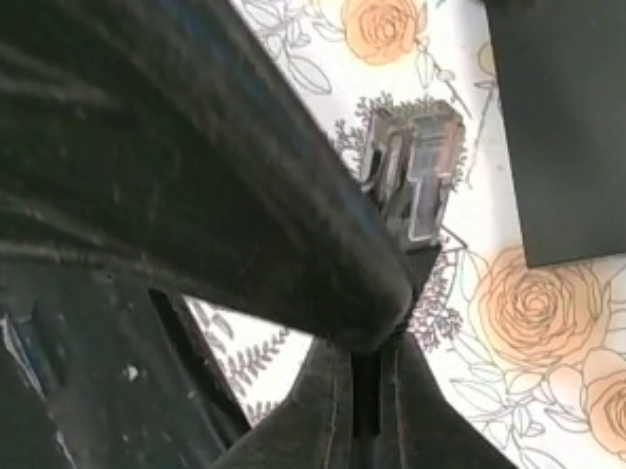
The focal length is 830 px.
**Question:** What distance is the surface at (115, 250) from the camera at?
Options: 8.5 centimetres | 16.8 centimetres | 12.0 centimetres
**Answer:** 8.5 centimetres

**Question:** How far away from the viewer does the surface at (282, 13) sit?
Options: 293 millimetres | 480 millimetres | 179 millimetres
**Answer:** 293 millimetres

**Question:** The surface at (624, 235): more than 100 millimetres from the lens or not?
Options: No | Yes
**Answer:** Yes

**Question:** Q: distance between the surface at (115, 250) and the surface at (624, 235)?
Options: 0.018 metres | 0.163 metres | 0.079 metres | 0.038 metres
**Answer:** 0.163 metres

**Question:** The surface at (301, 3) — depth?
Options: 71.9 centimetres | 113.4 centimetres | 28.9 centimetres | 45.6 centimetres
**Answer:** 28.9 centimetres

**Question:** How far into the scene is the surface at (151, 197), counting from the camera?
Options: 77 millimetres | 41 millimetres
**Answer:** 77 millimetres

